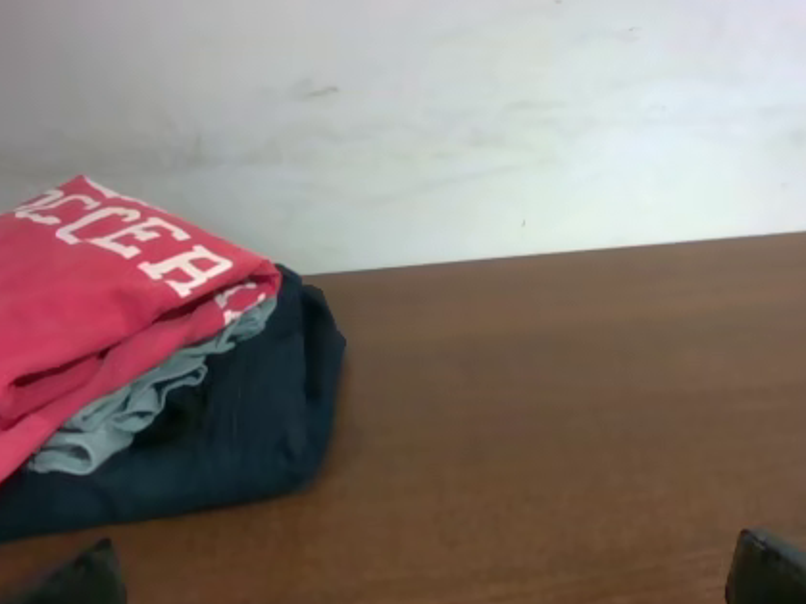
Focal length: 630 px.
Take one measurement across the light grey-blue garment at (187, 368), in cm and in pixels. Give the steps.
True size ≈ 18.2 cm
Edges: (40, 473), (274, 307)
Size in the image = √((274 − 40)² + (473 − 307)²) = 287 px
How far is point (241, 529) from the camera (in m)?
0.332
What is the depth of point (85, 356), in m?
0.311
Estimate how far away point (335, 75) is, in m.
0.538
